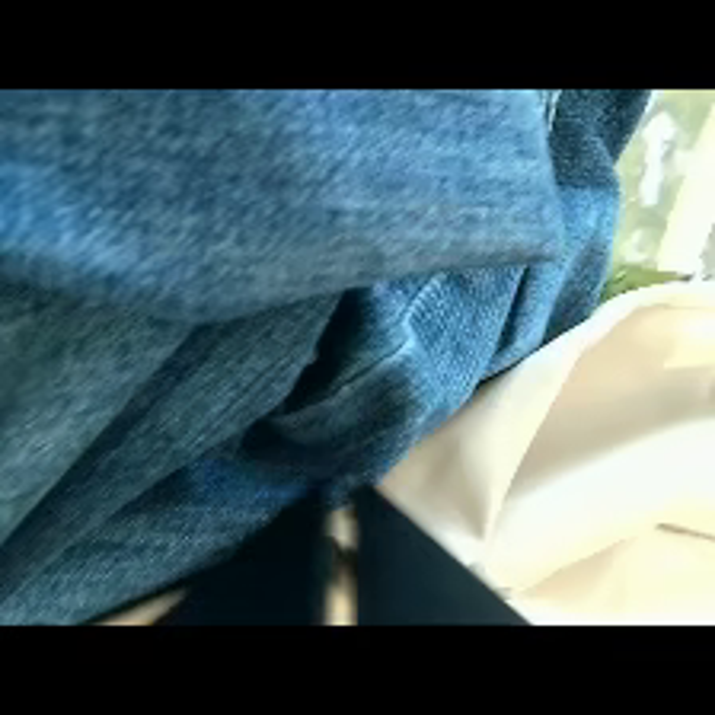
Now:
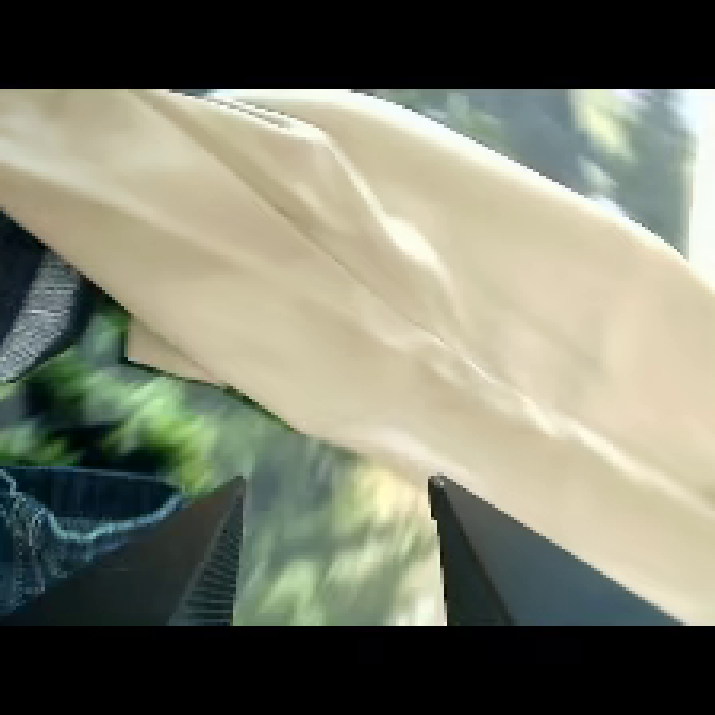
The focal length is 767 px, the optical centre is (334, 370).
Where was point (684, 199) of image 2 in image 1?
out of view
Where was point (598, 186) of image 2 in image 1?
out of view
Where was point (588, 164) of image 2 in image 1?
out of view
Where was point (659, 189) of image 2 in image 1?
out of view
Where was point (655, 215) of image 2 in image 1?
out of view
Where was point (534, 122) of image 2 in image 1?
out of view
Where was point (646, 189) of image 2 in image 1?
out of view
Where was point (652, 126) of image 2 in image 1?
out of view
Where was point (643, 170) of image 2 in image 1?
out of view
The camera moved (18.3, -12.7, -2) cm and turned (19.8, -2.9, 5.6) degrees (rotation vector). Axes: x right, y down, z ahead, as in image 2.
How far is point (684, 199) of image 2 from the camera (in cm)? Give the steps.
In image 1: out of view, so can't triangulate
Depth by eye ≈ 44.8 cm
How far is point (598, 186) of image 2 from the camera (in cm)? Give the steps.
In image 1: out of view, so can't triangulate
Depth by eye ≈ 43.0 cm
